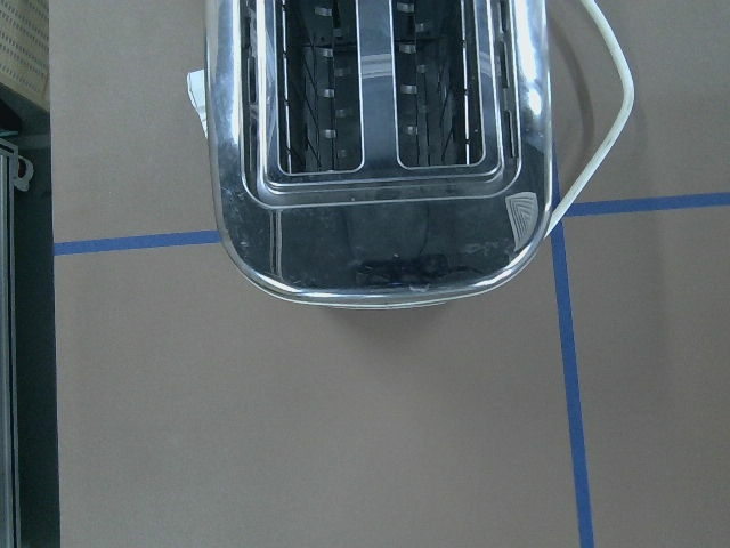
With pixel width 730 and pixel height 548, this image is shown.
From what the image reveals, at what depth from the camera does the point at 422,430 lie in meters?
0.40

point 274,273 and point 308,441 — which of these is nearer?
point 274,273

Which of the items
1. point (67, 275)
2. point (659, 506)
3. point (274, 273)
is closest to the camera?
point (274, 273)

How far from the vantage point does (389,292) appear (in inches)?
9.02

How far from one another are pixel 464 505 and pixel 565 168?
0.878 ft

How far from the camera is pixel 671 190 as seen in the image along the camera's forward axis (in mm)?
405

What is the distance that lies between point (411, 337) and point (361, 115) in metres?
0.21

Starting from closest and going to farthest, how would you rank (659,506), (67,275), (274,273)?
(274,273) → (659,506) → (67,275)

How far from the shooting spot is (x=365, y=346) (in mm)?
409

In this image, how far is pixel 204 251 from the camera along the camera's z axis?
42.1cm

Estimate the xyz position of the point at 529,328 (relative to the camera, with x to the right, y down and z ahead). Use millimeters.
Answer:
(125, 40, 403)

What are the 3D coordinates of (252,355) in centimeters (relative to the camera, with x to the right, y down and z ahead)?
(-8.8, 6.2, 41.3)

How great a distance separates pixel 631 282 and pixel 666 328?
43 mm

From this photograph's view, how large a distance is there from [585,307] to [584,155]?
0.12 metres

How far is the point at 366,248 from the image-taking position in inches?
8.97

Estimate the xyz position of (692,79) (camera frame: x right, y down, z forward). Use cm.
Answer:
(25.5, -15.3, 41.0)

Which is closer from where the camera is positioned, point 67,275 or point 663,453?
point 663,453

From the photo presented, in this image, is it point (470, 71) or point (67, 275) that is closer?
point (470, 71)

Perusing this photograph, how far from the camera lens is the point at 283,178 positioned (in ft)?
0.76

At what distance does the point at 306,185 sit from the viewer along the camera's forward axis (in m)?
0.23

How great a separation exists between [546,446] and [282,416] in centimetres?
20.1

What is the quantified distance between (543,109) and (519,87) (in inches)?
0.56

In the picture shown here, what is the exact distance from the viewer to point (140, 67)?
43.5 cm
